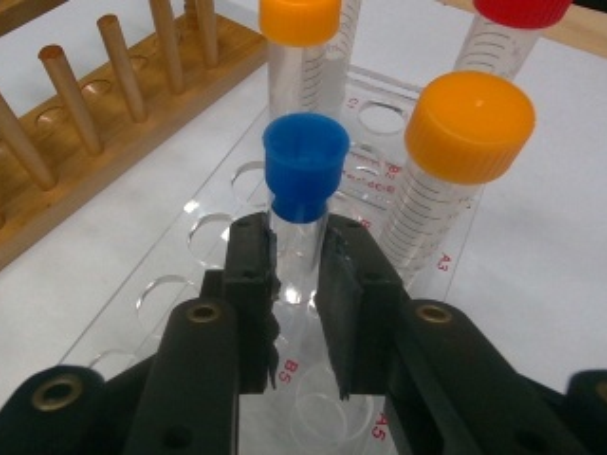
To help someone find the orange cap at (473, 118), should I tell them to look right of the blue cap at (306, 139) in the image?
Yes.

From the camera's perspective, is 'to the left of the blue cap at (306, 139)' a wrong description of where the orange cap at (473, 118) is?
Yes.

